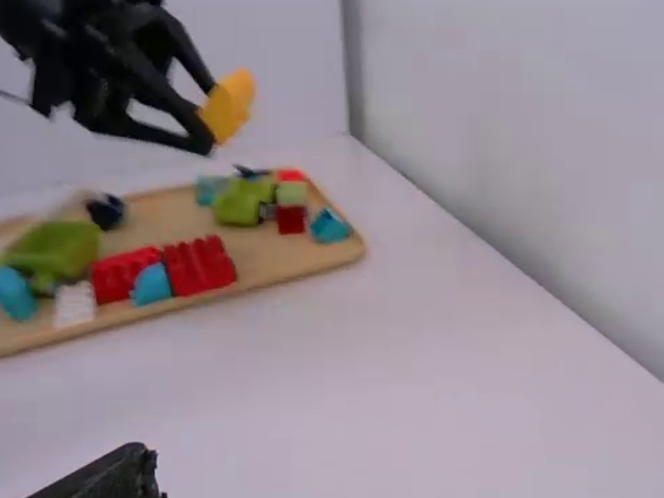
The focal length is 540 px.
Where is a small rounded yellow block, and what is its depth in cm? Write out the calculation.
Location: (225, 111)
Opposite edges: (210, 129), (252, 76)
Span in the image = sqrt((252 - 210)^2 + (129 - 76)^2) = 68 px
Real span: about 4.8 cm
Depth = focal length * real span / span in the image = 540 * 4.8 / 68 = 38.1 cm
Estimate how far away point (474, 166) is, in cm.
65.4
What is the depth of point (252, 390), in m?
0.427
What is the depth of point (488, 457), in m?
0.378
